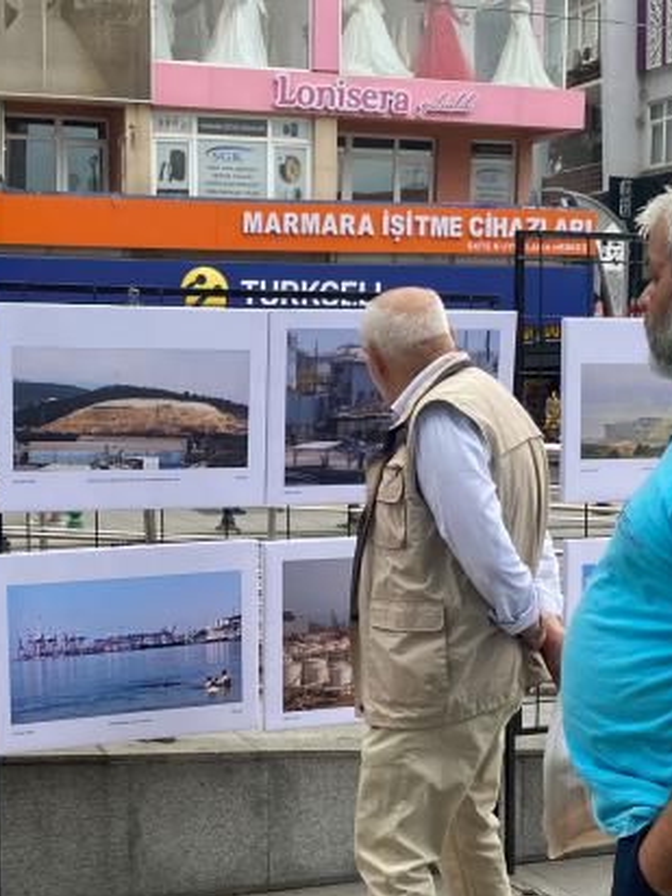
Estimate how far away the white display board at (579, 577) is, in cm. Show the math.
Endpoints: (602, 537), (566, 621)
Actual span ≈ 32.5 cm
Span in the image = √((602 − 566)² + (621 − 537)²) = 91 px
Focal length ≈ 1360 px
Distance from the camera = focal length × actual span / span in the image = 1360 × 32.5 / 91 = 485.7 cm
